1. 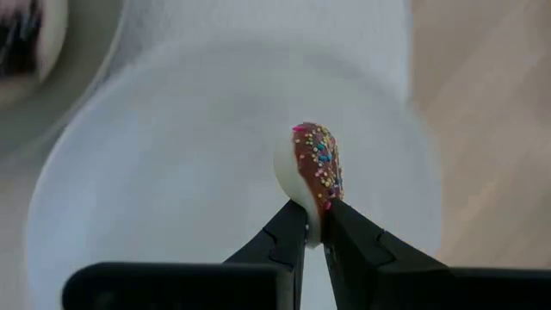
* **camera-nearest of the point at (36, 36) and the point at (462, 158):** point at (36, 36)
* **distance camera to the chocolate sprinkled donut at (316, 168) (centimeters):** 9.5
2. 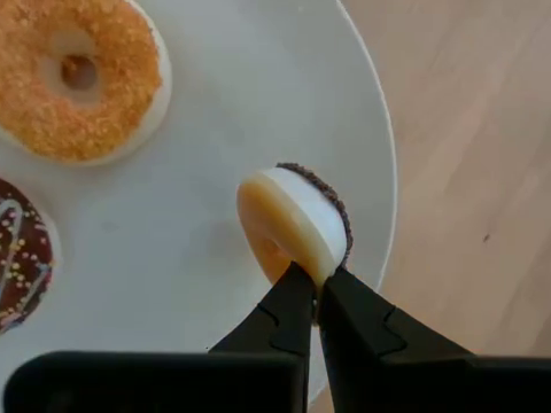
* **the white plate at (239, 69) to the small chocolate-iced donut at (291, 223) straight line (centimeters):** 5.5
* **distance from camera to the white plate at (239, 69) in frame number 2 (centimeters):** 11.8
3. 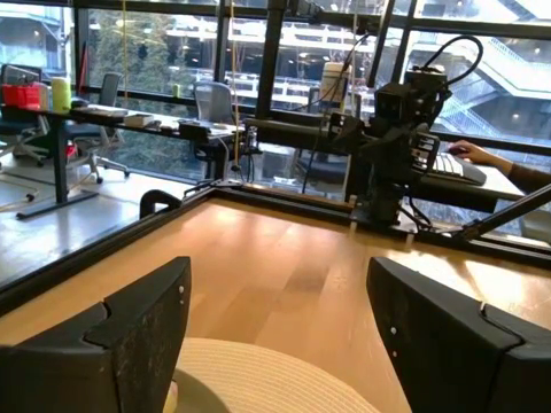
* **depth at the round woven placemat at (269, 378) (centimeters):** 32.4
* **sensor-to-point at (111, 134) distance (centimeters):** 375.5
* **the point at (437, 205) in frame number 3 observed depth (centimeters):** 100.8
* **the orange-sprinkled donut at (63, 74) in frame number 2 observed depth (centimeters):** 8.2
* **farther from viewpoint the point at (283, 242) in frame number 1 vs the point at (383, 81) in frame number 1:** point at (383, 81) in frame number 1
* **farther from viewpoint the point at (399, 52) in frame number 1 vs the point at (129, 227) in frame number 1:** point at (399, 52) in frame number 1
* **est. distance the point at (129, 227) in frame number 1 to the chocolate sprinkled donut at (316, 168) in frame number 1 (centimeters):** 8.7
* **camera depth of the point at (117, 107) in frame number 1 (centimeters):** 10.4
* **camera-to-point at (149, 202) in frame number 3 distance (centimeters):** 69.0
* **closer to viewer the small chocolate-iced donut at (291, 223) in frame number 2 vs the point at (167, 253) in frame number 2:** small chocolate-iced donut at (291, 223) in frame number 2
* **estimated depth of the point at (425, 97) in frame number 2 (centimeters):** 16.6
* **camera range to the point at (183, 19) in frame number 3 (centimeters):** 346.9
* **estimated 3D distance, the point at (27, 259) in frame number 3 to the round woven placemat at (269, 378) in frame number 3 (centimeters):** 221.3
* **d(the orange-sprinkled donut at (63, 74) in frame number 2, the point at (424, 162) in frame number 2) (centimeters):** 14.9
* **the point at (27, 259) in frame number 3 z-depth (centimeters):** 201.9
